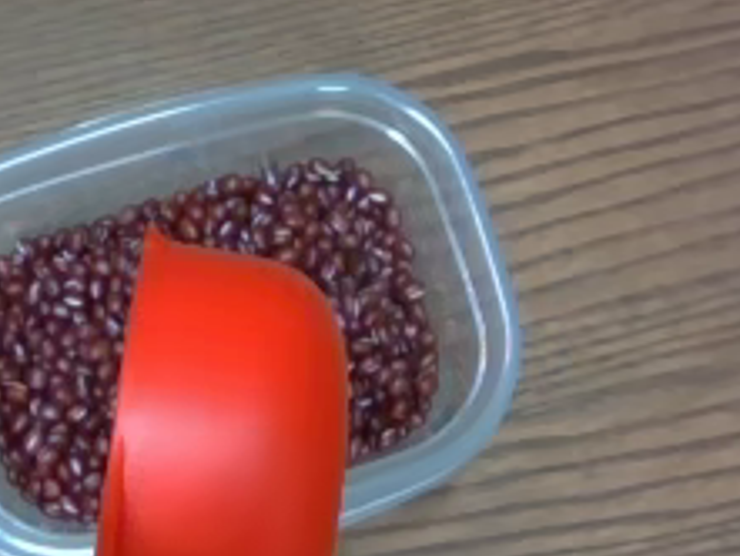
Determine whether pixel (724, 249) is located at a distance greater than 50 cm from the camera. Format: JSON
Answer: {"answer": false}
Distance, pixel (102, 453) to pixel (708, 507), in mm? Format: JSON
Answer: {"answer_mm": 193}
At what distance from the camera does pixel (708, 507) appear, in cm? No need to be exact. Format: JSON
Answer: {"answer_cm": 37}
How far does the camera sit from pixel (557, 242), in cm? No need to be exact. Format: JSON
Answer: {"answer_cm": 38}
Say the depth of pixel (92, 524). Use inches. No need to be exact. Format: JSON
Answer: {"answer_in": 12}
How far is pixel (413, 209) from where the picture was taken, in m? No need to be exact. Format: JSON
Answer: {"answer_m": 0.32}
